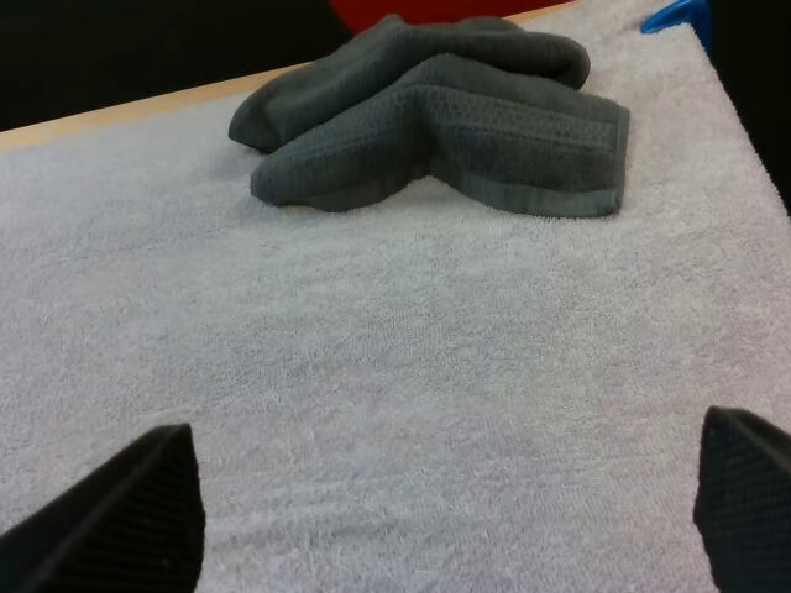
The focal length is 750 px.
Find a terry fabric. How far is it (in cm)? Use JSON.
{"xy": [525, 145], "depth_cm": 48.4}
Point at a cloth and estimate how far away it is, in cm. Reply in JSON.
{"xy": [440, 392], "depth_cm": 39.9}
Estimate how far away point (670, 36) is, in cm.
57.8
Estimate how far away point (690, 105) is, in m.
0.514
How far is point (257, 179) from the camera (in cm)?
56.5
